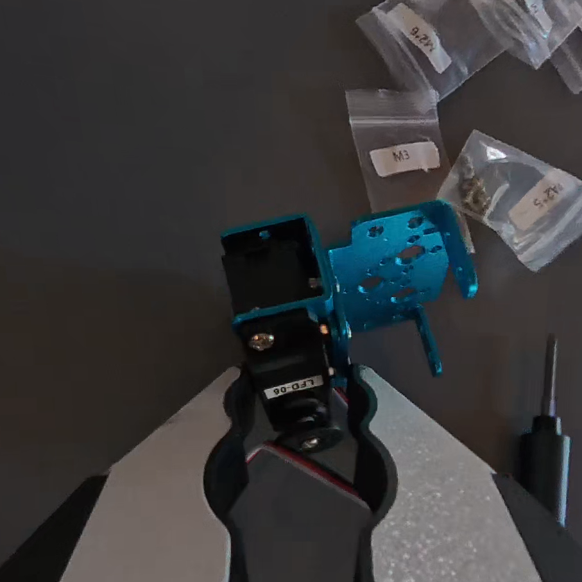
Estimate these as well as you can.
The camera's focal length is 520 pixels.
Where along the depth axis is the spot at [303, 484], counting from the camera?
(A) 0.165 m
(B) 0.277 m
(A)
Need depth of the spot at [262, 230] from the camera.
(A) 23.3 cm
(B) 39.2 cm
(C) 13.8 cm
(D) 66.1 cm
(C)
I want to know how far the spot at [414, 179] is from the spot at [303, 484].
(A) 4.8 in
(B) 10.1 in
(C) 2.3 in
(A)
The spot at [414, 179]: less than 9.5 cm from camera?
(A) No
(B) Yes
(A)
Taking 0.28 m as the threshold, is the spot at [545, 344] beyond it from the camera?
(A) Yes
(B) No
(B)
